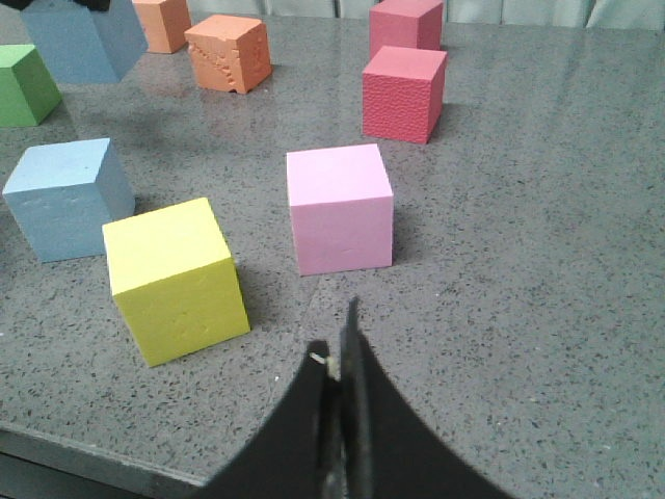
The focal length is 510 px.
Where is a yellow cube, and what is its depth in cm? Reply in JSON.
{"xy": [171, 267], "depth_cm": 26.3}
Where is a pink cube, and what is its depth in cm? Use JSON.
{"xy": [340, 192], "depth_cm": 30.6}
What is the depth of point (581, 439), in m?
0.247
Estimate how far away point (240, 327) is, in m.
0.301
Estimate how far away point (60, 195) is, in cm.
33.2
